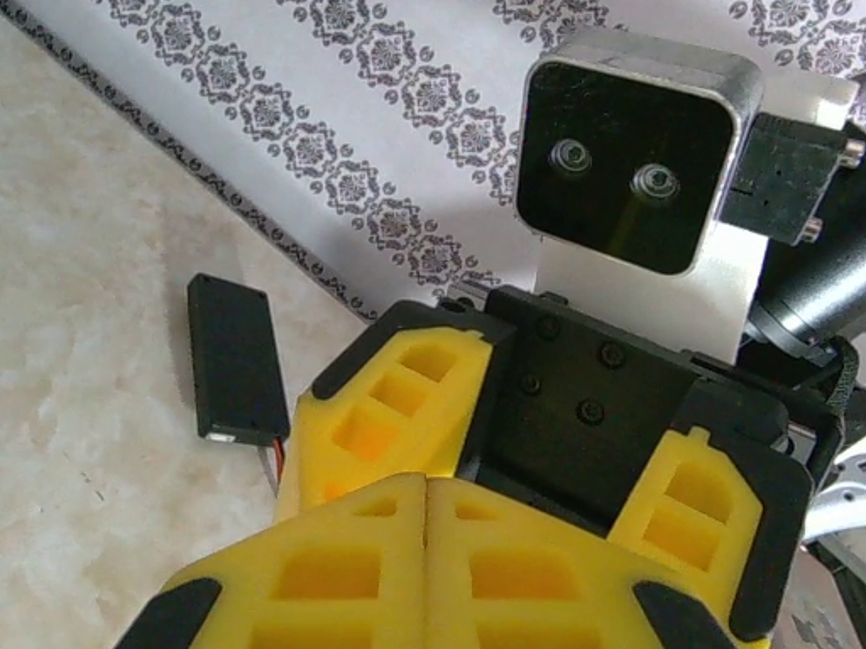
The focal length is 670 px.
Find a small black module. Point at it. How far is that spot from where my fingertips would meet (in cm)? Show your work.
Where the fingertips would meet: at (425, 510), depth: about 9.4 cm
Small black module: at (241, 406), depth: about 48.5 cm
Forward = object depth - fingertip depth = 48.5 - 9.4 = 39.1 cm
Right of the fingertips: about -13.1 cm
Down from the fingertips: about 6.7 cm
Total distance = sqrt(forward^2 + right^2 + down^2) = sqrt(39.1^2 + (-13.1)^2 + 6.7^2) = 41.8 cm
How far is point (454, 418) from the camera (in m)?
0.135
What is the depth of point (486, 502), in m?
0.082
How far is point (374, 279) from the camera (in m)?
0.755
